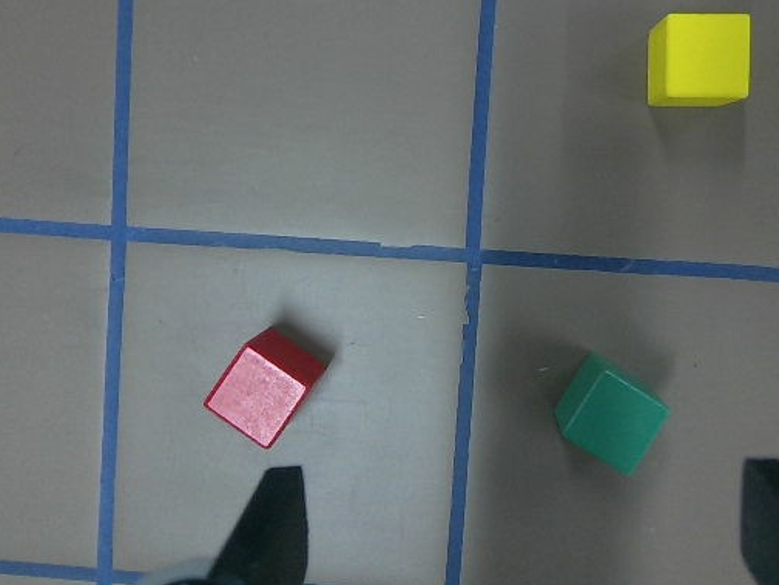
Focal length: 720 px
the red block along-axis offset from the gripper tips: 27 cm
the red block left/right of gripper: Left
